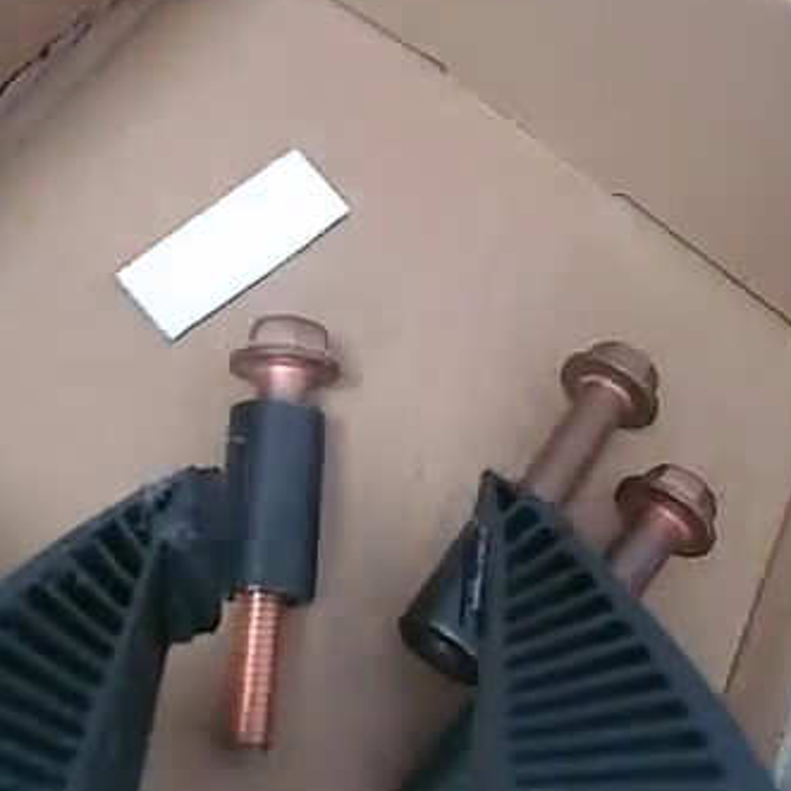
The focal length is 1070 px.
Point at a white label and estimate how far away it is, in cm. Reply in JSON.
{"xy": [235, 244], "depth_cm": 21.6}
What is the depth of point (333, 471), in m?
0.206
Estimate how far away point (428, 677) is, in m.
0.197
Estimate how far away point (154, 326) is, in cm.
20.6
